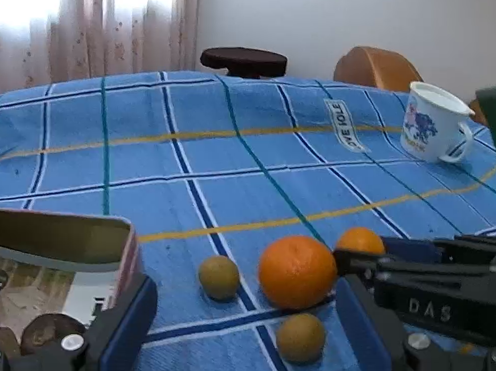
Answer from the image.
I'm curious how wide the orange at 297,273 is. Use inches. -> Approx. 1.8 in.
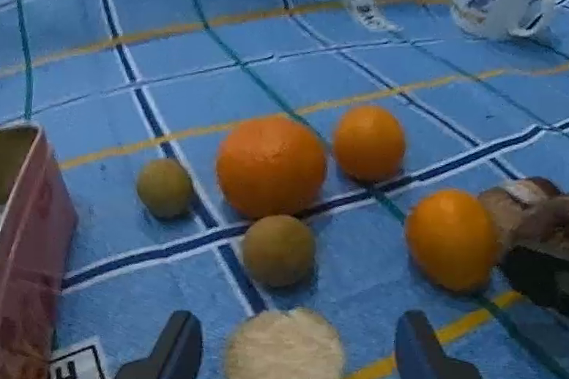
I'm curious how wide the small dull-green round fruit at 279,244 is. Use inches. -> Approx. 1.0 in.
